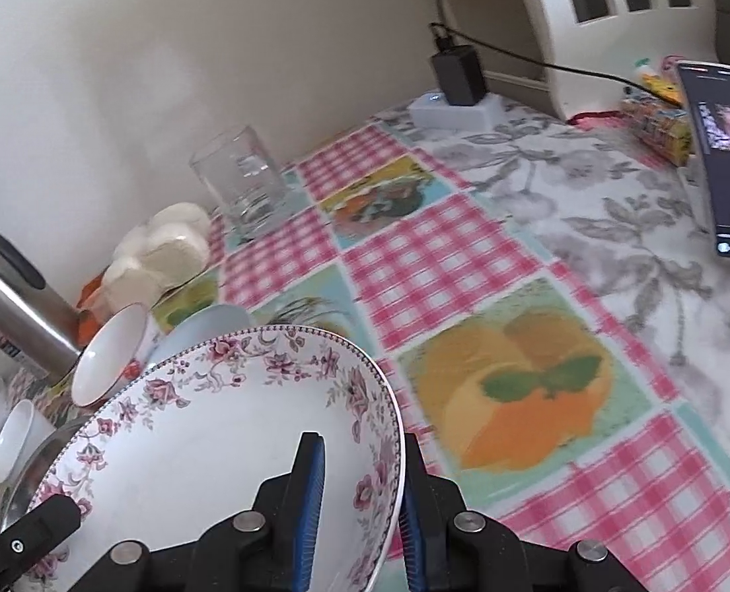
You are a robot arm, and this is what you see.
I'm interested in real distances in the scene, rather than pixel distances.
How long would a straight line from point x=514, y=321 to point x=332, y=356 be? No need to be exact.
~0.13 m
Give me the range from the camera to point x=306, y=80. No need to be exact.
~0.57 m
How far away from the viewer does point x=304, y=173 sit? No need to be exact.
~0.53 m
